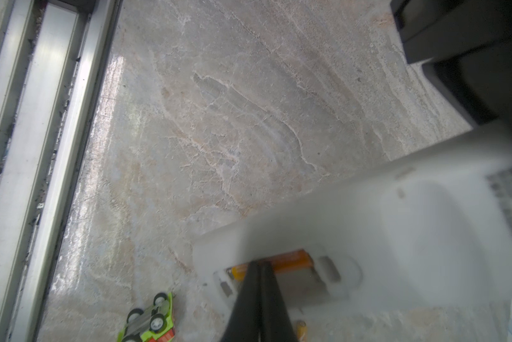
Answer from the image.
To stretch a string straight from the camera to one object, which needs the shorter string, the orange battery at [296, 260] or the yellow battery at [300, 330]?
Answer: the orange battery
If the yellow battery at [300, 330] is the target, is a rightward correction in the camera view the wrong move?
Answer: no
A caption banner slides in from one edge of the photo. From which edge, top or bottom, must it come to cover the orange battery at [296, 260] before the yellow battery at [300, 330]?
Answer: top
